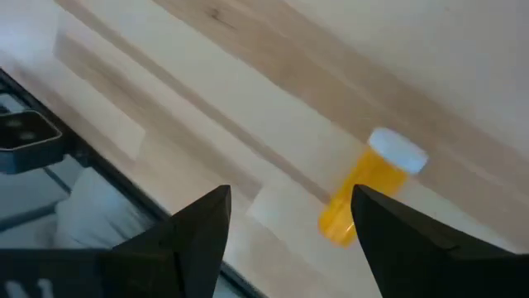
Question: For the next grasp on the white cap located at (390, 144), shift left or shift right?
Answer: Right

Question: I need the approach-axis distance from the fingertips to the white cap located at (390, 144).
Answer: 2.8 centimetres

